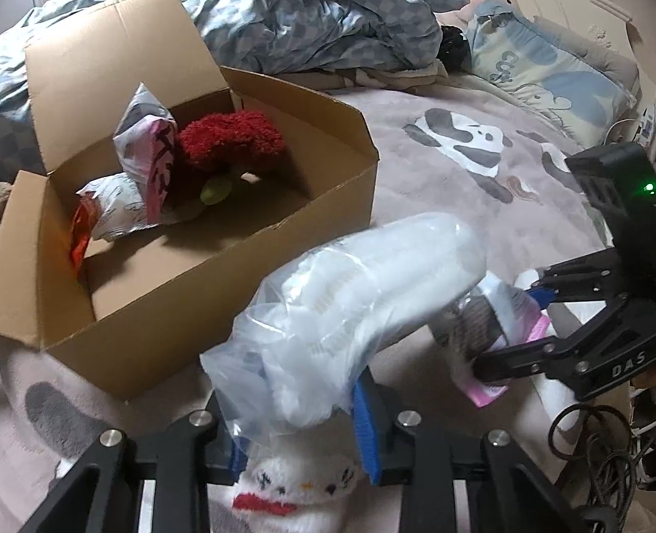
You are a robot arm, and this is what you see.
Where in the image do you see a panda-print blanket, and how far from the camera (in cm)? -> x=488, y=200, 36.4 cm
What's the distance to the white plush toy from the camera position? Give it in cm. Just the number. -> 12.4
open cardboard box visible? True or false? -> true
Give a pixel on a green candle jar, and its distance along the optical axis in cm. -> green candle jar not visible
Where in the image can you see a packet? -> x=508, y=319
